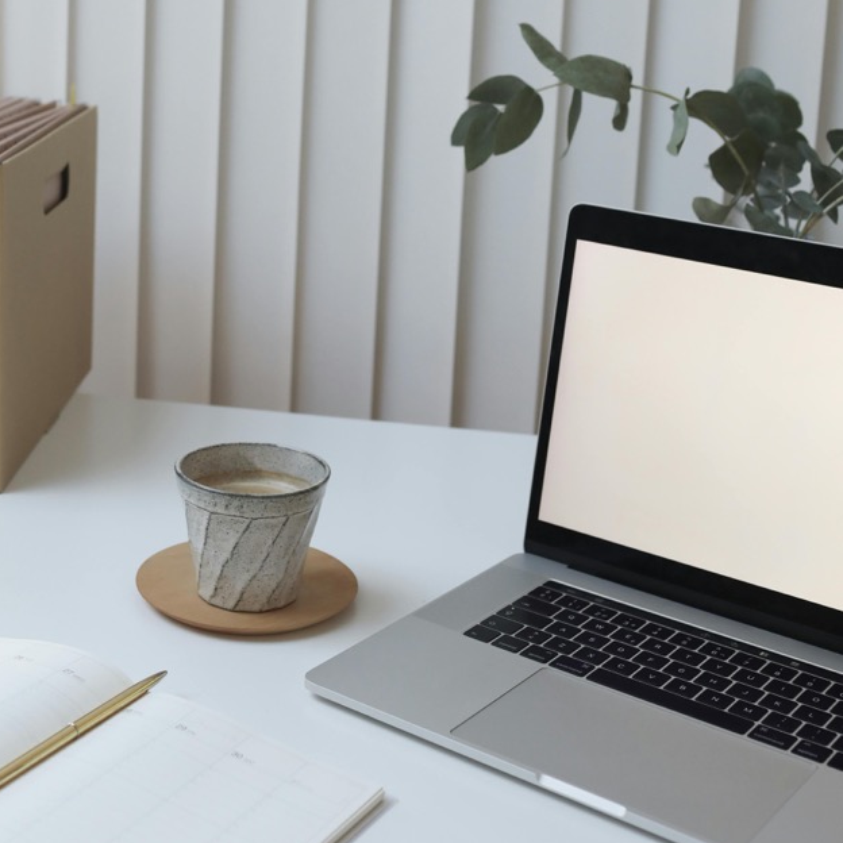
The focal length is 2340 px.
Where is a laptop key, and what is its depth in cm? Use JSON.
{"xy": [665, 699], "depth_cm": 112.0}
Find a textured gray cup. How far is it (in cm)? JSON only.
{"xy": [250, 520], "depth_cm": 118.7}
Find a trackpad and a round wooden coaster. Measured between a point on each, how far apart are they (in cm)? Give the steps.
Trackpad: at (638, 755), depth ≈ 107.0 cm
Round wooden coaster: at (196, 612), depth ≈ 119.7 cm
Offset across the image ≈ 21.0 cm
Depth offset = 119.7 - 107.0 = 12.7 cm
Straight-line distance = √(offset across the image² + depth offset²) = √(21.0² + 12.7²) = 24.5 cm
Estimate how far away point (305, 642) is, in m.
1.185
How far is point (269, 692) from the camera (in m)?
1.133
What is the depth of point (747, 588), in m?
1.204
